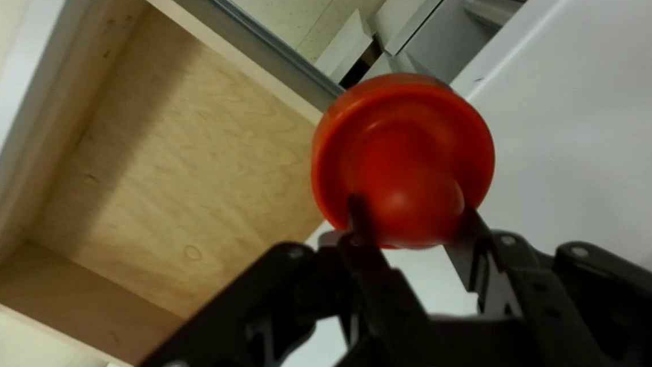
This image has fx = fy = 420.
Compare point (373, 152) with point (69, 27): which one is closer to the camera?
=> point (373, 152)
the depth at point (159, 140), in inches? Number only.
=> 17.4
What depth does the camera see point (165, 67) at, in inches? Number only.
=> 15.9
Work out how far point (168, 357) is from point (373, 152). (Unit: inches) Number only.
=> 4.1
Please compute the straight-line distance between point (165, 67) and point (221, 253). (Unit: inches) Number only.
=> 9.0
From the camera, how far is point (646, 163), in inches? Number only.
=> 10.1
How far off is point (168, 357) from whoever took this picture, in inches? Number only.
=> 3.3
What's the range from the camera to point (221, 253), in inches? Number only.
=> 20.3
